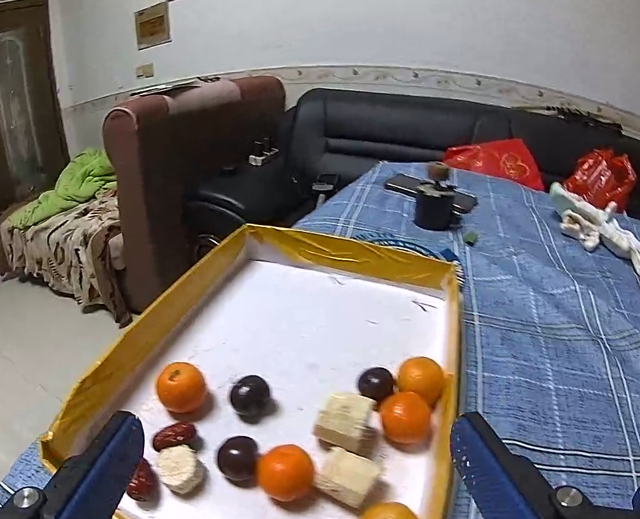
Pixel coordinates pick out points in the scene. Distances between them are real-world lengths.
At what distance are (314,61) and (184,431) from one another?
1911 mm

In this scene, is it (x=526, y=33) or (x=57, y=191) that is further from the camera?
(x=57, y=191)

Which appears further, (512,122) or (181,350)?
(512,122)

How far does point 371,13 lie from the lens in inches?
60.85

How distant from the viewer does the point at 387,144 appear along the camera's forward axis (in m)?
1.550

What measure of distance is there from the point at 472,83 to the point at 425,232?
1.386 m

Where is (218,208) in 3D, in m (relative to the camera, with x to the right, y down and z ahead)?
(-0.362, -0.188, 1.348)

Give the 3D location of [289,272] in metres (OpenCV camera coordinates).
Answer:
(-0.032, 0.013, 0.407)

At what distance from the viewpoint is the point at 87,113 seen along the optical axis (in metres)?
2.491

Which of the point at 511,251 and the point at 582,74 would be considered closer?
the point at 511,251

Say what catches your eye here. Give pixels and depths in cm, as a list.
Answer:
- black cup (435,207): 51.9 cm
- yellow-rimmed white tray (350,251): 39.5 cm
- pale cloth toy (595,222): 50.6 cm

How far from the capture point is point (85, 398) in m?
0.207

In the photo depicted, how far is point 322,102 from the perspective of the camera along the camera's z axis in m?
1.646

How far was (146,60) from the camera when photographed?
209.5 cm

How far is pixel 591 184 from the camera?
0.990m

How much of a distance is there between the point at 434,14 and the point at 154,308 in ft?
5.812

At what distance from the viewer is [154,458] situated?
0.672ft

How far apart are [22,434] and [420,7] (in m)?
2.403
